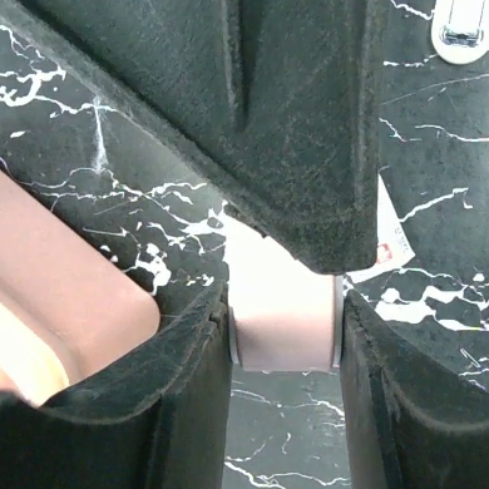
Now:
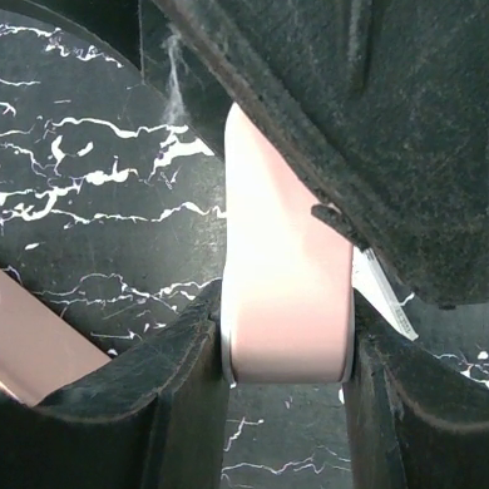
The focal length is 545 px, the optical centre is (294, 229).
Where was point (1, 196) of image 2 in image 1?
out of view
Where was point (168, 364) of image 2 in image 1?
on the gripper
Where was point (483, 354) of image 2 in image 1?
[479, 276]
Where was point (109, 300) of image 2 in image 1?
[100, 196]
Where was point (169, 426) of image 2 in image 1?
on the gripper
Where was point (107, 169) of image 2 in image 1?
hidden
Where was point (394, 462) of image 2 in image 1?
on the gripper
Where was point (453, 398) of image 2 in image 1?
on the gripper
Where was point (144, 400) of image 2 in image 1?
on the gripper
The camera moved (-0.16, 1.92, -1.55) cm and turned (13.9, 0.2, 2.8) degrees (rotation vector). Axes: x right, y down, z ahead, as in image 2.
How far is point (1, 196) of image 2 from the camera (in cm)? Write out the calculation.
Same point in image 1: out of view, so can't triangulate
Depth by eye ≈ 34.3 cm
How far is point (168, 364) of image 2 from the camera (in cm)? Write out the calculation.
Same point in image 1: it moves with the camera, so can't triangulate
Depth by eye ≈ 8.9 cm
